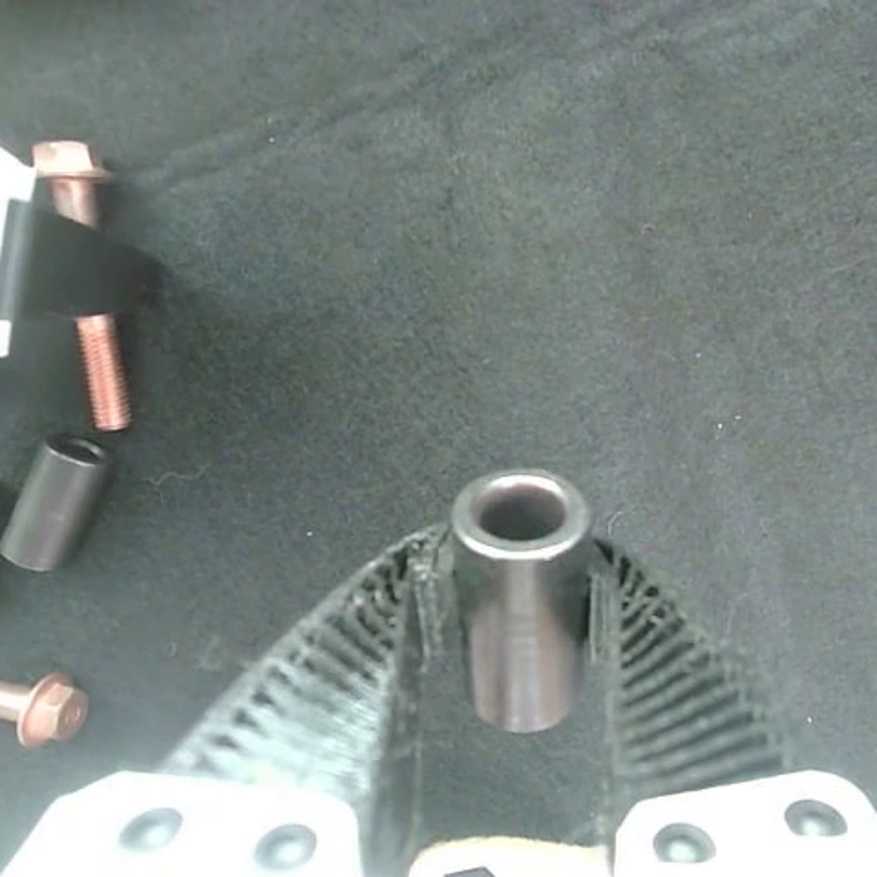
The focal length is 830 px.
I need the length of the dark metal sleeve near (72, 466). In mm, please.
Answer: Maybe 40 millimeters.
